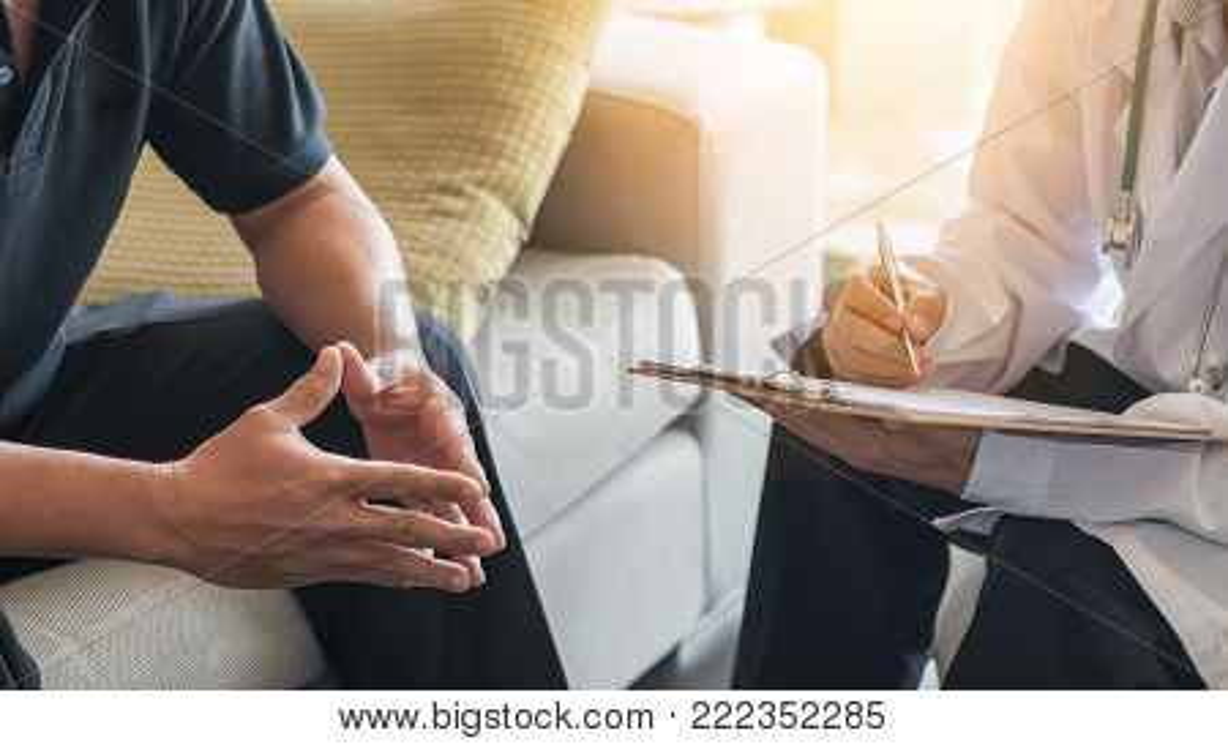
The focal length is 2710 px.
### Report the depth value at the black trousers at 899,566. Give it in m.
2.09 m.

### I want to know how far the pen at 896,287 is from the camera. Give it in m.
2.03 m.

